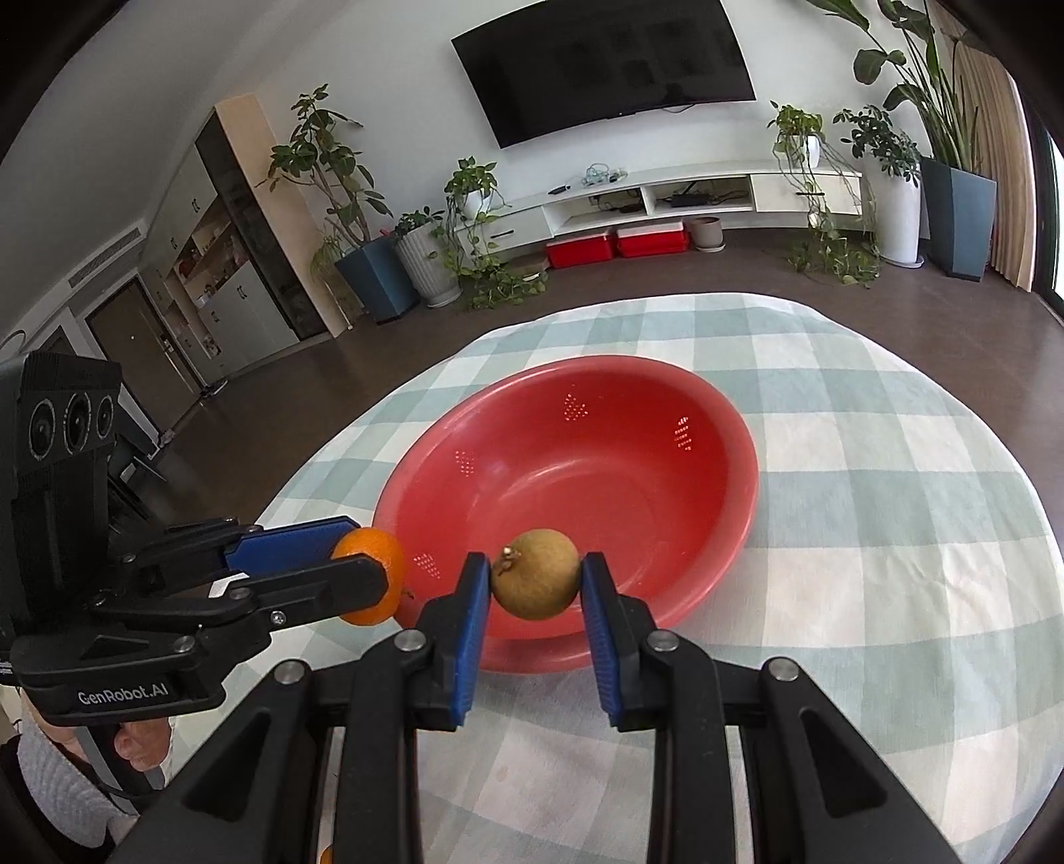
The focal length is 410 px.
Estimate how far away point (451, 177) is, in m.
1.877
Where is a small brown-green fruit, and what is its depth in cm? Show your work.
Pixel: (536, 582)
Endpoints: (535, 529), (535, 621)
Apparent size = 621 - 529 = 92 px
Real size ≈ 2.7 cm
Distance from the camera = focal length × real size / apparent size = 410 × 2.7 / 92 = 12.0 cm
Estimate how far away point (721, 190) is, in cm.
148.1
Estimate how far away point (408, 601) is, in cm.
16.5
